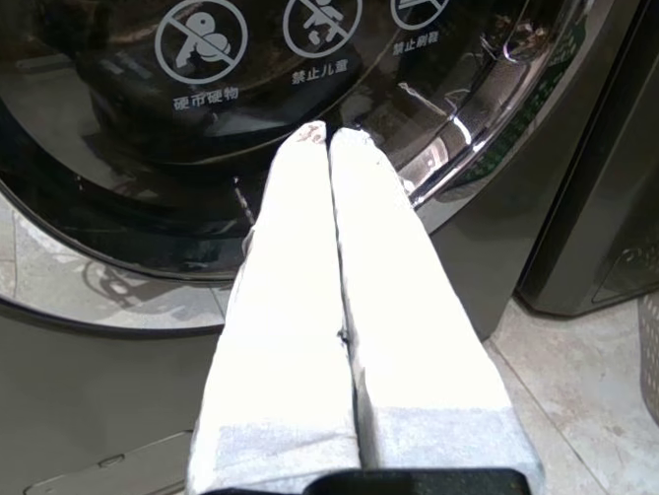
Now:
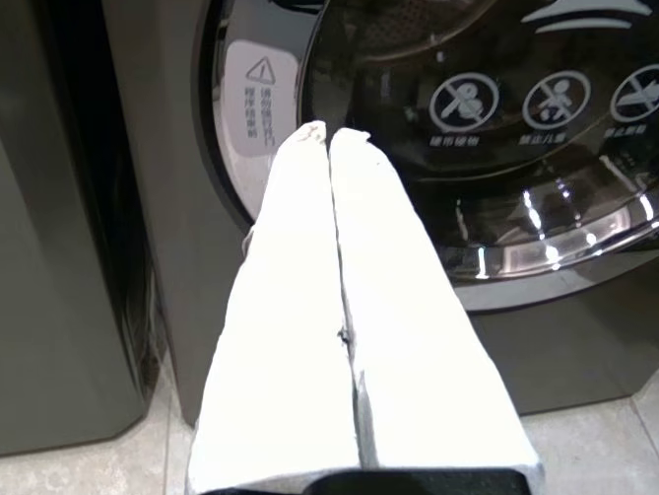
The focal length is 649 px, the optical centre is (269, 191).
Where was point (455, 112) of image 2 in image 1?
[195, 57]
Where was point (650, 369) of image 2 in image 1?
[502, 304]
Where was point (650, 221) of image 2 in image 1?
[470, 145]
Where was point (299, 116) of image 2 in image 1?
out of view
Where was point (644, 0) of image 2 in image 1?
out of view
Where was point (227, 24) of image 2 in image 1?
out of view
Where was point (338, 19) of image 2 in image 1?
out of view
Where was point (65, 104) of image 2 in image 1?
out of view
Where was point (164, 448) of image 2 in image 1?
out of view
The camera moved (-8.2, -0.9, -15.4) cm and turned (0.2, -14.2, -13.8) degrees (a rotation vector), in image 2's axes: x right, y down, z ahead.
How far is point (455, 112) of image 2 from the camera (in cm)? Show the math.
Match in image 1: (195, 57)
Lens distortion: small
Without the rotation = (195, 57) rotated by (-0.2, 14.2, 13.8) degrees = (389, 64)
Parallax in x = 389 - 455 = -66 px
Pixels from centre = 389 - 269 = 120 px
Depth = (focal length * move right - pixels from centre * move ahead) / parallax = (649 * (-8.2) - 120 * (-15.4)) / (-66) = (-5321.8 - (-1848)) / (-66) = -3473.8 / (-66) = 52.6 cm
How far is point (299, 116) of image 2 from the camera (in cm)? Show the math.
Match in image 1: out of view, so can't triangulate
Depth ≈ 49.4 cm
